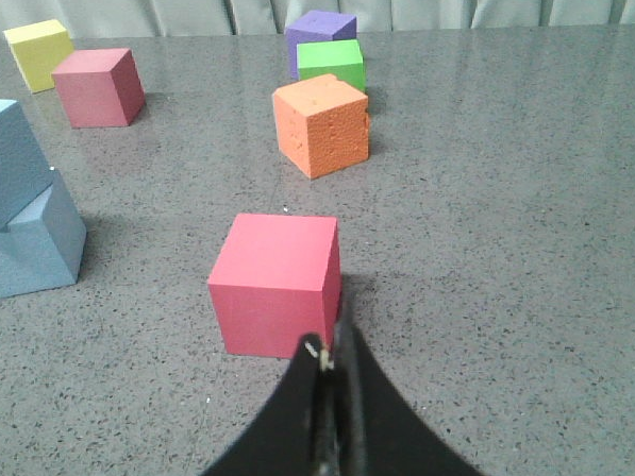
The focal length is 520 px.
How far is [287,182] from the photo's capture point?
0.448m

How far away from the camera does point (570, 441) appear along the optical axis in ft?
0.852

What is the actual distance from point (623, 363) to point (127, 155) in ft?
1.420

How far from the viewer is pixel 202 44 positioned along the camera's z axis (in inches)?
28.31

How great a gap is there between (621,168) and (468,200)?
134 mm

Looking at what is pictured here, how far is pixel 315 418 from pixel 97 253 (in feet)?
1.152

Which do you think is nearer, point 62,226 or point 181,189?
point 62,226

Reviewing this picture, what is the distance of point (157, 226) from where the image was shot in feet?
1.354

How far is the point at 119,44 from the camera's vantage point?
2.432 ft

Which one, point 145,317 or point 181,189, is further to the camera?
point 181,189

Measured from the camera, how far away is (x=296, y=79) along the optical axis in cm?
61.2

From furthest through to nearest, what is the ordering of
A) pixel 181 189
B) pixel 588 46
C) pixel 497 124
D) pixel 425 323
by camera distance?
pixel 588 46, pixel 497 124, pixel 181 189, pixel 425 323

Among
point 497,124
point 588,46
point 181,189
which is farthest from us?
point 588,46

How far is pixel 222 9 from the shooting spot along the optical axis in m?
0.719

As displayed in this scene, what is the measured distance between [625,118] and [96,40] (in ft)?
2.256

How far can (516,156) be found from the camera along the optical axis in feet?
1.491

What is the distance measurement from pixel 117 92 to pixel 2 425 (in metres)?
0.339

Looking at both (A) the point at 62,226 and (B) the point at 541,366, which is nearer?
(B) the point at 541,366

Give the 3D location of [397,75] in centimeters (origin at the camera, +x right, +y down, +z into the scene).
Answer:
(9.2, -18.6, 59.8)

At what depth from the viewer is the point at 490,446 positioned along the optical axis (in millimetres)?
260

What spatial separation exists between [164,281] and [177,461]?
0.440ft

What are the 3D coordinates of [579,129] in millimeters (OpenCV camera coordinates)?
(240, -100, 482)

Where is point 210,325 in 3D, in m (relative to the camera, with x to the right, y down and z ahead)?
(-0.068, 0.055, 0.332)
